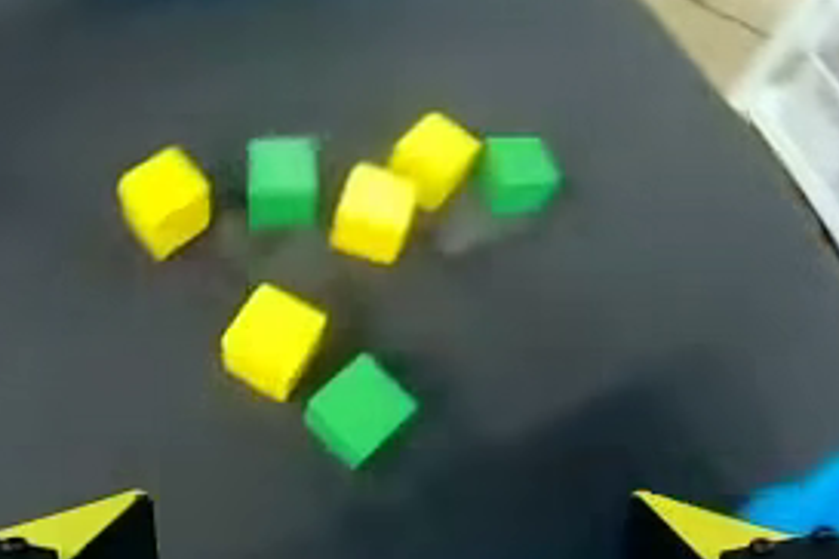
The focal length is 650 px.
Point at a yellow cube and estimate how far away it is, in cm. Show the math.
Location: (275, 336)
Endpoints: (233, 317), (310, 362)
Size in pixels = sqrt((310 - 233)^2 + (362 - 317)^2) = 89 px
Real size: about 3.5 cm
Distance = focal length * real size / size in pixels = 650 * 3.5 / 89 = 25.6 cm
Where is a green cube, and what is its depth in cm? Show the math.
Location: (364, 406)
Endpoints: (324, 444), (390, 379)
Size in pixels = sqrt((390 - 324)^2 + (444 - 379)^2) = 93 px
Real size: about 3.5 cm
Distance = focal length * real size / size in pixels = 650 * 3.5 / 93 = 24.5 cm
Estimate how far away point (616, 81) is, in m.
0.40
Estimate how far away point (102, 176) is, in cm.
29.2
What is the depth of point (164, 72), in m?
0.33
